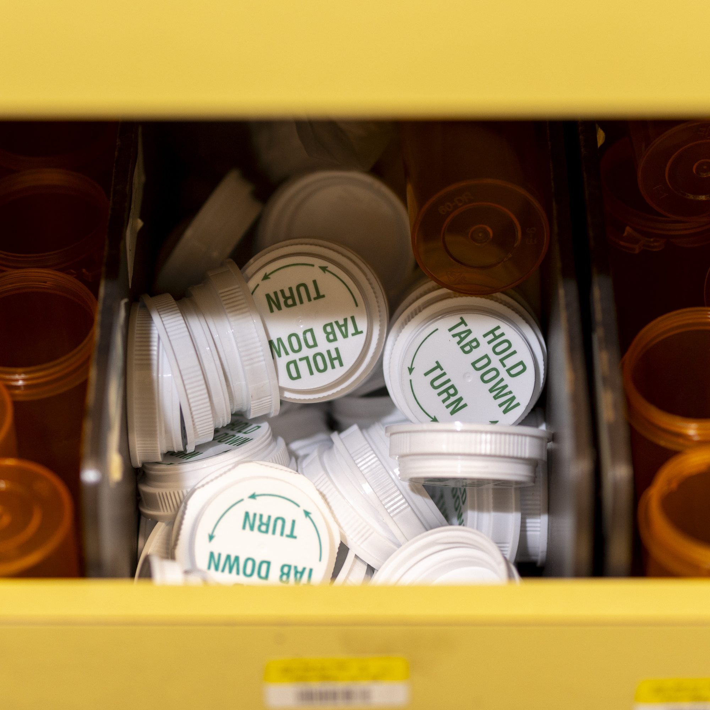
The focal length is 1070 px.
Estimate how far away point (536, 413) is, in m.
0.294
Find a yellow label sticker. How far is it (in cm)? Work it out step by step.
Pixel: (338, 669)
Opposite edges: (264, 671), (407, 667)
Size in the image = √((407 − 264)² + (671 − 667)²) = 143 px
Physical size ≈ 3.0 cm
Depth = focal length × physical size ÷ size in the image = 1070 × 3.0 ÷ 143 = 22.4 cm
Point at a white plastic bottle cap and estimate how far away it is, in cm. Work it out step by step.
Pixel: (256, 528)
Opposite edges: (175, 519), (337, 535)
Size in the image = √((337 − 175)² + (535 − 519)²) = 163 px
Physical size ≈ 4.1 cm
Depth = focal length × physical size ÷ size in the image = 1070 × 4.1 ÷ 163 = 26.9 cm
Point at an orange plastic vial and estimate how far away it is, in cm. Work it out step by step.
Pixel: (477, 201)
Opposite edges: (467, 121), (488, 292)
Size in the image = √((488 − 467)² + (292 − 121)²) = 172 px
Physical size ≈ 4.5 cm
Depth = focal length × physical size ÷ size in the image = 1070 × 4.5 ÷ 172 = 28.0 cm
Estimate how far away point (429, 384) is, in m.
0.290
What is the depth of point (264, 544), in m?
0.269
